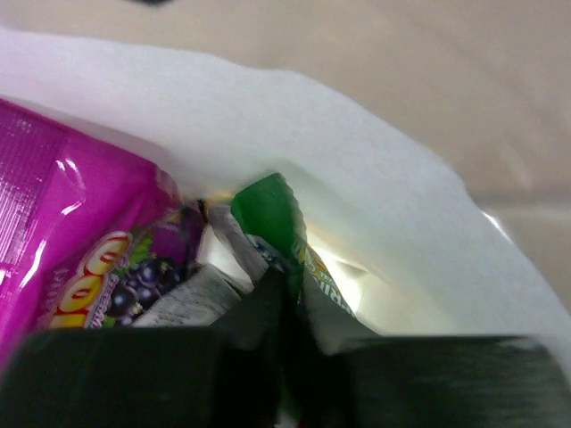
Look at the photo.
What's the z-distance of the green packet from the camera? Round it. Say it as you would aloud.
Thirteen centimetres.

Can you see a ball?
No.

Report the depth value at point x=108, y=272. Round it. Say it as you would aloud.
Twelve centimetres.

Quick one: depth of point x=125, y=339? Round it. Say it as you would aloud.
Three centimetres.

